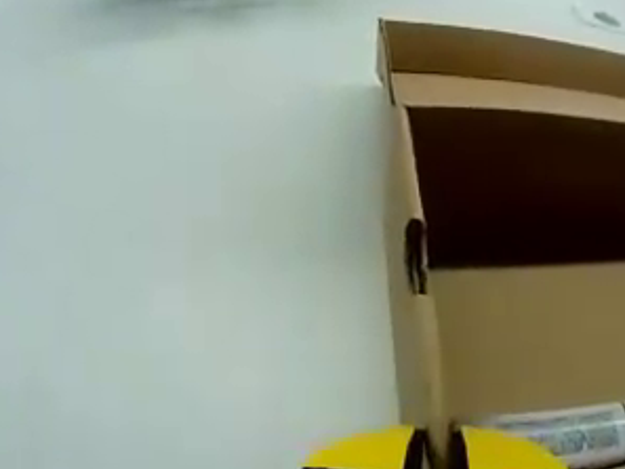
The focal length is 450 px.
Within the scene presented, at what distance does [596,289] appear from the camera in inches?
8.49

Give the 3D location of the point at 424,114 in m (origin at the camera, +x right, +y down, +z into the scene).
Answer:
(0.046, -0.051, 0.180)

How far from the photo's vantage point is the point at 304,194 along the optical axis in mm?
277

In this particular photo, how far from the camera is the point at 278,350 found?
219 millimetres

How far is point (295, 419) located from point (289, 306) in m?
0.060

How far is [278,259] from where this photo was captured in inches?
9.86

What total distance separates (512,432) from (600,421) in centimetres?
4.1

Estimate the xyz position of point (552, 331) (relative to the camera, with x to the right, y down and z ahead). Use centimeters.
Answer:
(12.4, 5.3, 20.4)

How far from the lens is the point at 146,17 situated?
463 millimetres

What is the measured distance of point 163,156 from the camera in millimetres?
310

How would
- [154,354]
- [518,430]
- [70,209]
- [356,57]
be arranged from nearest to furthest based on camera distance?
[518,430] < [154,354] < [70,209] < [356,57]

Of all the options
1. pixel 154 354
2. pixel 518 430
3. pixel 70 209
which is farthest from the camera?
pixel 70 209

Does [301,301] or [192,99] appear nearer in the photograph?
[301,301]

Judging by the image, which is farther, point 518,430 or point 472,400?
point 472,400

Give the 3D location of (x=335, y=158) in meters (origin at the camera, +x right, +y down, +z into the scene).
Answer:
(0.015, -0.050, 0.295)

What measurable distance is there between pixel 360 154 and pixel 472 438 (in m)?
0.227

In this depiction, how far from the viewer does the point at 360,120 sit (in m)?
0.316

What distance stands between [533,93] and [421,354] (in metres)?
0.243

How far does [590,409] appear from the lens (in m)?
0.153

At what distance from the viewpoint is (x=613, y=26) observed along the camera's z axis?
425 mm

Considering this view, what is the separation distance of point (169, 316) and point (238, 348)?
4.6 centimetres

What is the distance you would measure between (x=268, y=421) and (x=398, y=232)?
11.0cm

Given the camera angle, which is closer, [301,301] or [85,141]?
[301,301]
